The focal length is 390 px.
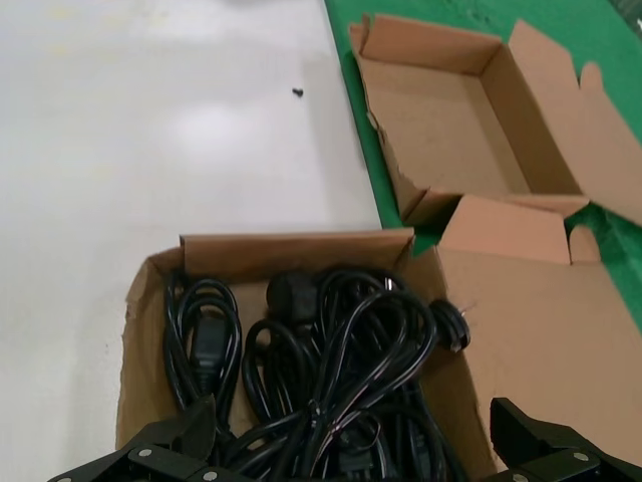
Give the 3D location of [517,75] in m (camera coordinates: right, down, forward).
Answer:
(0.232, -0.200, 0.465)

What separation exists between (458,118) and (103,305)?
1.373 ft

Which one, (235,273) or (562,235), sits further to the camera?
(562,235)

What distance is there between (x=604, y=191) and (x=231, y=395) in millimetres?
418

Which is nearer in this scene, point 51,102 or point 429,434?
point 429,434

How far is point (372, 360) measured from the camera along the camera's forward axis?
0.251 m

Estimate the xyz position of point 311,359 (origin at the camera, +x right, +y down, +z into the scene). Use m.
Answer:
(-0.007, 0.074, 0.248)

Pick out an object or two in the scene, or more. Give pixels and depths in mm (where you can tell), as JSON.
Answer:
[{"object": "box", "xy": [291, 245], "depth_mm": 280}, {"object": "cords", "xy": [331, 340]}]

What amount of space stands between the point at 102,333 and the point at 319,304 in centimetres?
15.1

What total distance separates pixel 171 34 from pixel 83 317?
32.5cm

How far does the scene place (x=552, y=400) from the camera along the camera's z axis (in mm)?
305

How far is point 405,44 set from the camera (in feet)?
1.533

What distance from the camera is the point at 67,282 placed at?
0.279 metres

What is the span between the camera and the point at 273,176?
1.217 feet

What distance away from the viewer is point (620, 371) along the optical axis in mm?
349

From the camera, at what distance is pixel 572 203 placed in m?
0.376

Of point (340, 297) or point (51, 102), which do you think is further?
point (51, 102)

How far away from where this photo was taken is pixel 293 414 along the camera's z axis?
234 mm
